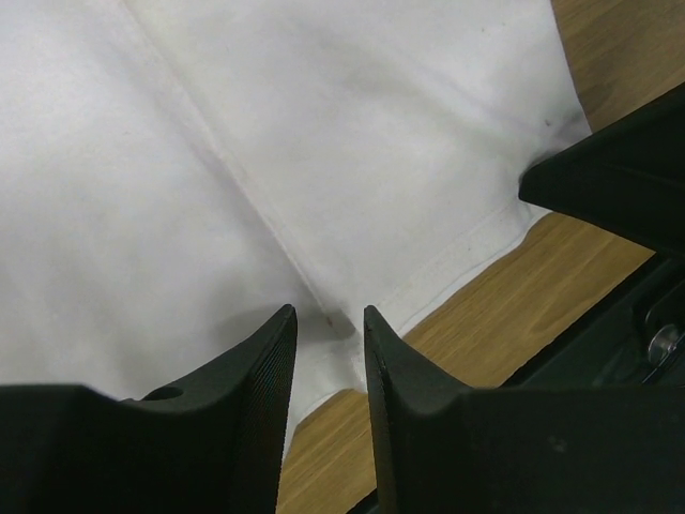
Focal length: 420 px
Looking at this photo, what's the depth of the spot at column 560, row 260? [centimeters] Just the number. 21.7
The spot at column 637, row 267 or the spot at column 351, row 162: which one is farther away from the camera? spot at column 637, row 267
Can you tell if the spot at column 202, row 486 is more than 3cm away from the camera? Yes.
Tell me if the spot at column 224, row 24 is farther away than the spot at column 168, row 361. No.
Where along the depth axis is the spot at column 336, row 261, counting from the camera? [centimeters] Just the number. 16.5
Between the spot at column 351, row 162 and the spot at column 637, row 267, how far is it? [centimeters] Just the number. 19.7
